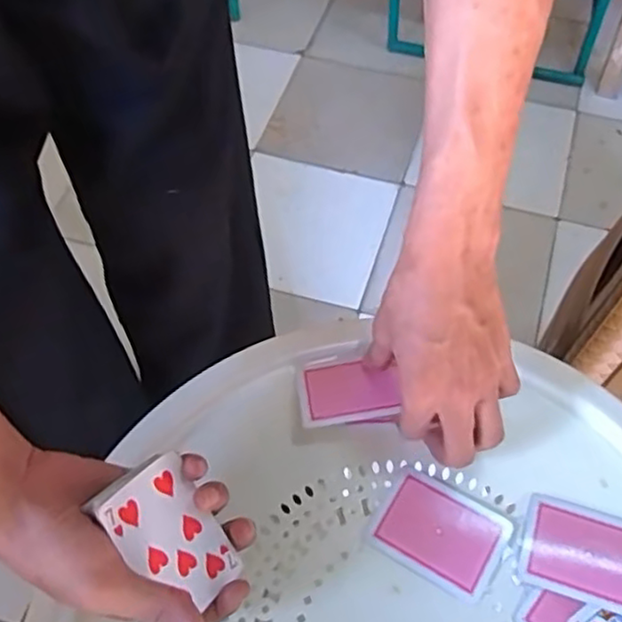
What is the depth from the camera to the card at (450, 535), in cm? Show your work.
Opposite edges: (383, 508), (494, 572)
Physical size across the view ≈ 8.7 cm
Size in pixels = sqrt((494 - 383)^2 + (572 - 508)^2) = 128 px
Focal length ≈ 670 px
Distance = focal length * physical size / size in pixels = 670 * 8.7 / 128 = 45.5 cm
